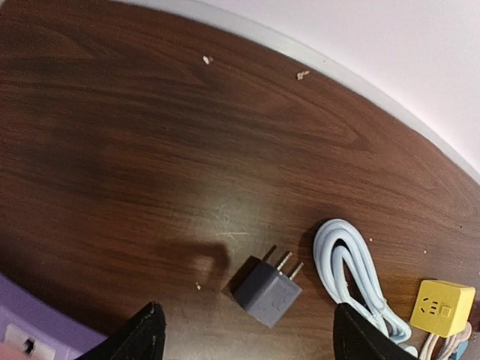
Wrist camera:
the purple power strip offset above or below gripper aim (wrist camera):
down by 3.2 cm
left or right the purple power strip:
left
